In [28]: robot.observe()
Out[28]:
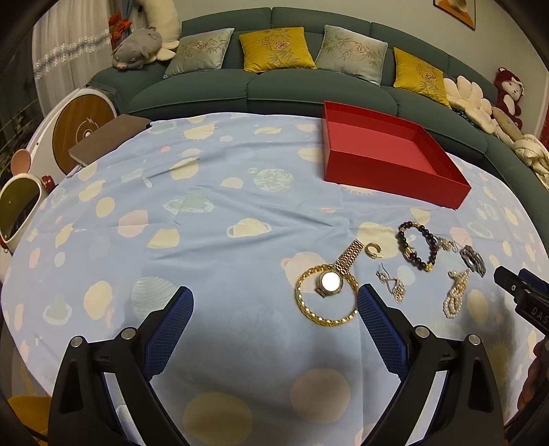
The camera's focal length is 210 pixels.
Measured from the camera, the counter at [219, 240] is 20.1 cm away.
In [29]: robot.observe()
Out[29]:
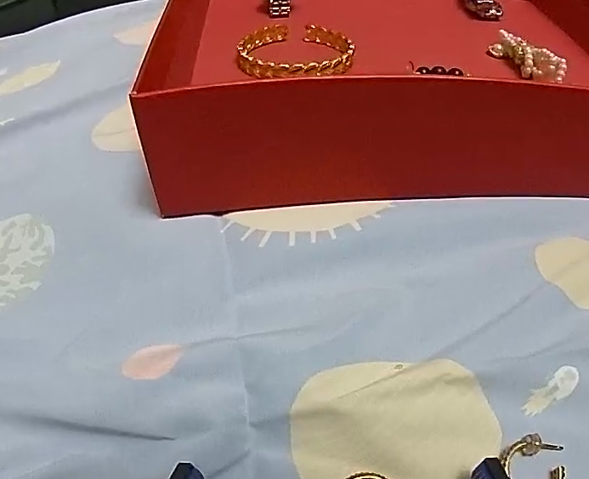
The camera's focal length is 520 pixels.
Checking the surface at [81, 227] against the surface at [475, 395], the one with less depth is the surface at [475, 395].
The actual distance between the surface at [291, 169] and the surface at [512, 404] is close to 9.7 cm.
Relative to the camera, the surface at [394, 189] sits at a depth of 17.6 cm.
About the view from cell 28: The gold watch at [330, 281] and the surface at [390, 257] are 7.9 cm apart.
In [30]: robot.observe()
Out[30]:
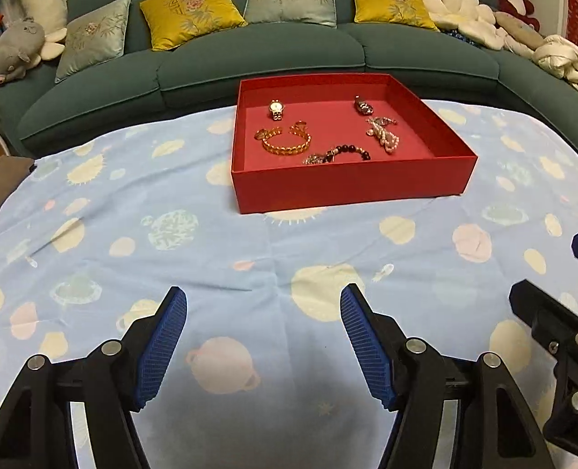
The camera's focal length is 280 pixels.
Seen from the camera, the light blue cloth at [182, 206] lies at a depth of 26.8 cm.
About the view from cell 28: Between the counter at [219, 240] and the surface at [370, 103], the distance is 93.7 cm.
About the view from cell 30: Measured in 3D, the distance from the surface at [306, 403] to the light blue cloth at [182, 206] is 21.3 cm.
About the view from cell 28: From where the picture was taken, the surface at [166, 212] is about 22.8 cm away.
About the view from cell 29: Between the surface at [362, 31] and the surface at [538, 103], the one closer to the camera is the surface at [538, 103].
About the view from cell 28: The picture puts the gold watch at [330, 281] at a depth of 17.6 cm.
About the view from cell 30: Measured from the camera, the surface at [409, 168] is 23.0 cm away.
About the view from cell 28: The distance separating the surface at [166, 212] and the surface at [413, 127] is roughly 51.7 cm.
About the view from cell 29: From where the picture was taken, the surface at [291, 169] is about 16.8 cm away.
